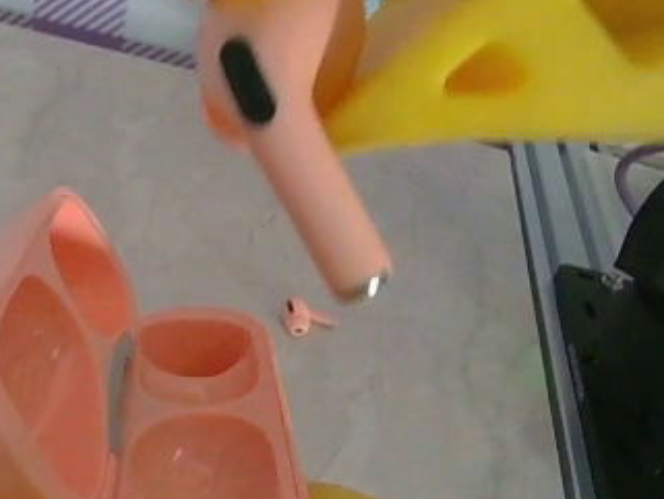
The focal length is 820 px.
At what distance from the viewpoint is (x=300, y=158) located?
0.068m

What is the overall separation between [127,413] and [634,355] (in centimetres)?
41.0

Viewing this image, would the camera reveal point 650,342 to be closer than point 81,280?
No

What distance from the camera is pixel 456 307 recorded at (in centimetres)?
51.4

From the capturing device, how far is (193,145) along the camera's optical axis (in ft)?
1.914

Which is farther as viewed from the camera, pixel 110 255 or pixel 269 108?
pixel 110 255

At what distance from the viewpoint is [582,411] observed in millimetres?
466

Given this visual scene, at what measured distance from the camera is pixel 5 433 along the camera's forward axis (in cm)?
5.9

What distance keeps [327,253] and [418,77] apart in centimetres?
1.6

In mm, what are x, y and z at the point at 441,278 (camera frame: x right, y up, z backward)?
(67, -18, -534)

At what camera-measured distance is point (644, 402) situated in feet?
1.507

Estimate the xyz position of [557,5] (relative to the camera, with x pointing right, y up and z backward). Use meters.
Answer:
(0.018, 0.019, -0.068)

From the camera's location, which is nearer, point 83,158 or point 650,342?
point 650,342

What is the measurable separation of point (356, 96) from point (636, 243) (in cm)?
37.2

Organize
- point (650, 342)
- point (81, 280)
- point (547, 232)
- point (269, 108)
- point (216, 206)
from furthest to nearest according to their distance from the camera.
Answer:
point (547, 232) > point (216, 206) > point (650, 342) > point (81, 280) > point (269, 108)

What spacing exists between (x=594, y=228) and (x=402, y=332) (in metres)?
0.220

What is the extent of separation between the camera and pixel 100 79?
0.627 metres

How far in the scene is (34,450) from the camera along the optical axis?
0.204ft

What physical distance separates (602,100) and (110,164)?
1.643 ft

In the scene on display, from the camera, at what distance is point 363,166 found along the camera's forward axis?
621 millimetres

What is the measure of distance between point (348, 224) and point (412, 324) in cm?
42.5

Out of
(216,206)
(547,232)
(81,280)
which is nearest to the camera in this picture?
(81,280)

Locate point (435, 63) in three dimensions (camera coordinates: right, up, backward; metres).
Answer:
(0.008, 0.015, -0.069)
